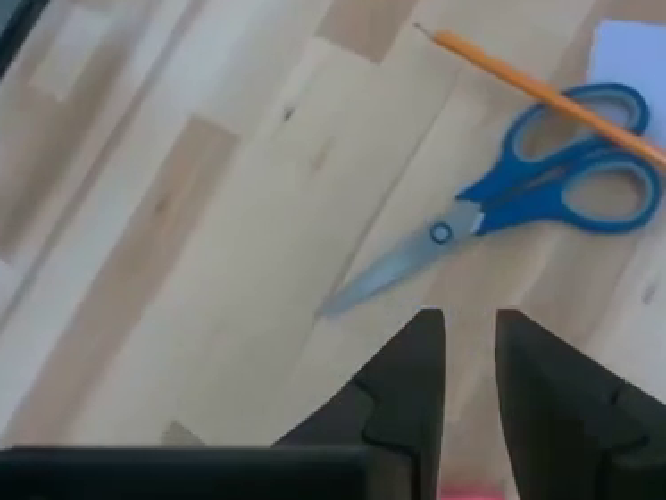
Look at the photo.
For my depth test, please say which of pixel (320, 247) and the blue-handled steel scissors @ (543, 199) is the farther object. Pixel (320, 247).
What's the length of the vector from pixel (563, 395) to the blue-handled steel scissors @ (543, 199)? 8.7 in.
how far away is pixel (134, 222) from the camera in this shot 14.3 in.
